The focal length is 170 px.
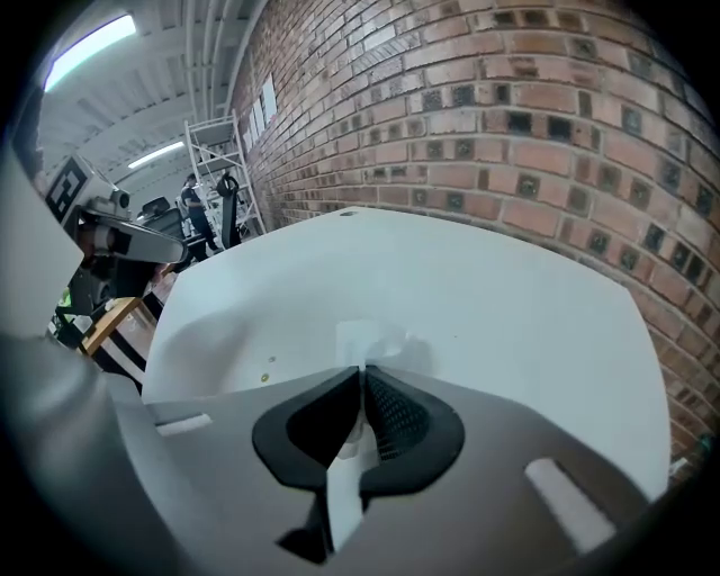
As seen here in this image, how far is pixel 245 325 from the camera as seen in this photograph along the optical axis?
158 mm

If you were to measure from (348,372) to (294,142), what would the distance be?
1.045 meters

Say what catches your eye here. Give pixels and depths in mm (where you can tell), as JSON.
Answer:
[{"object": "crumpled white tissue", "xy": [368, 338]}, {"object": "table", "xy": [495, 291], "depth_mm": 163}]

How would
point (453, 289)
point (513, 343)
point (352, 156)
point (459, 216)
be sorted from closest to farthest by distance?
1. point (513, 343)
2. point (453, 289)
3. point (459, 216)
4. point (352, 156)

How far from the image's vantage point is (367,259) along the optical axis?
247 millimetres

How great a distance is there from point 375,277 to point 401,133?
0.410 m

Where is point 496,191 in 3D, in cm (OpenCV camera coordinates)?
(27.3, -18.8, 26.6)

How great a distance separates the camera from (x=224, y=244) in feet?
3.713

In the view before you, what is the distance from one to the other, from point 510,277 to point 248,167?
2526 mm

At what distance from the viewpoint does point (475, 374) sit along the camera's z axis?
99mm

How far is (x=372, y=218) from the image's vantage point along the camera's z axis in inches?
16.84

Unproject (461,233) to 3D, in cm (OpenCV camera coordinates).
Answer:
(19.8, -10.1, 30.4)

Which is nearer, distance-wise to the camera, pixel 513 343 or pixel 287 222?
pixel 513 343

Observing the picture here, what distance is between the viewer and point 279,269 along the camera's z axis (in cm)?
25.1

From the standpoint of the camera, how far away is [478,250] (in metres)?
0.243

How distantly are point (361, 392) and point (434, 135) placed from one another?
48.0 cm

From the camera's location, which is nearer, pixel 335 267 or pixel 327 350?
pixel 327 350

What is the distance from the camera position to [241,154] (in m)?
1.437
